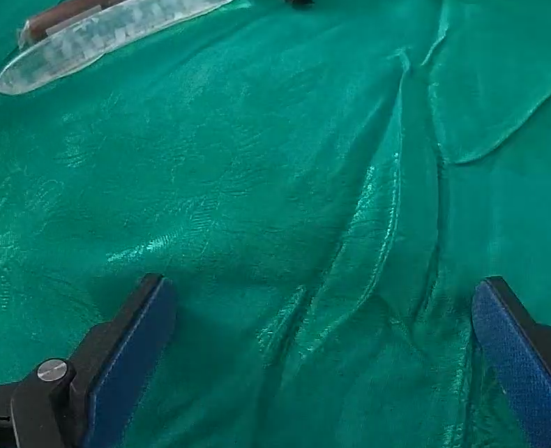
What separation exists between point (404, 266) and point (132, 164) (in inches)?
4.01

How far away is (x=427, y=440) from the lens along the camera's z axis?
0.318ft

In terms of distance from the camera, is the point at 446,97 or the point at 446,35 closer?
the point at 446,97

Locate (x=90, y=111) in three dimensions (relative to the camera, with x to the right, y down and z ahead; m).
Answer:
(-0.082, -0.046, 0.171)

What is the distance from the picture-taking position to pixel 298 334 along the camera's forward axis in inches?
4.57

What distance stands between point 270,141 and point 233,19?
0.086 m

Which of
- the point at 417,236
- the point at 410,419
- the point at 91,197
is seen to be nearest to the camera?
the point at 410,419

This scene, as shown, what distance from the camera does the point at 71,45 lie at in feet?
0.600

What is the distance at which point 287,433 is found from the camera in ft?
0.336

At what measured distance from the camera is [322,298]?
0.121 metres

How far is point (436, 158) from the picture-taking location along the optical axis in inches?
5.55

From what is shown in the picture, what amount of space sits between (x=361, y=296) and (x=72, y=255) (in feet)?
0.311

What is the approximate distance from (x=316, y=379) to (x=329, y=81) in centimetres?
11.5

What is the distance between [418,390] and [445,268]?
38 mm

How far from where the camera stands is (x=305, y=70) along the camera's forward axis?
0.171 metres

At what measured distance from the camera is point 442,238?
126 millimetres

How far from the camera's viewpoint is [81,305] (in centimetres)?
12.6

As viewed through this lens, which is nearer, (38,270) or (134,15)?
(38,270)

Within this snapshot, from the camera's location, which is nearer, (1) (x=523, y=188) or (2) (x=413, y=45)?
(1) (x=523, y=188)

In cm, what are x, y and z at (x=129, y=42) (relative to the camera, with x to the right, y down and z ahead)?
(-7.5, -8.8, 19.4)

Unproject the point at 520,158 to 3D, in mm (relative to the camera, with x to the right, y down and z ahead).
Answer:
(89, -22, 137)

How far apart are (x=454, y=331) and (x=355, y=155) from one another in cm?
6.8

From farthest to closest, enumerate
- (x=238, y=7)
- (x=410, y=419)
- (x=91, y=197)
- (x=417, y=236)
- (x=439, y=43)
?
(x=238, y=7) > (x=439, y=43) > (x=91, y=197) > (x=417, y=236) > (x=410, y=419)
